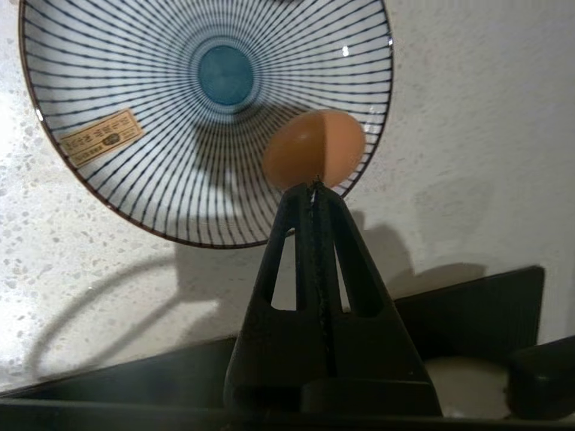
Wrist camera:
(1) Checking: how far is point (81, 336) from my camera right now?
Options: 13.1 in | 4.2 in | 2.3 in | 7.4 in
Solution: 7.4 in
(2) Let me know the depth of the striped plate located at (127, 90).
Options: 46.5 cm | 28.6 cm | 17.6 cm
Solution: 17.6 cm
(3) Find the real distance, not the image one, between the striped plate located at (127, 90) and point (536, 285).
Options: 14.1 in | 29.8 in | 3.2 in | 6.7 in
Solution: 14.1 in
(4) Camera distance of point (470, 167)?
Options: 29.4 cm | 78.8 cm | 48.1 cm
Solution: 29.4 cm
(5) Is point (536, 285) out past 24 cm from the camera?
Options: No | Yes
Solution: Yes
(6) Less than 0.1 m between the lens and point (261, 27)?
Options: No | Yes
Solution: No
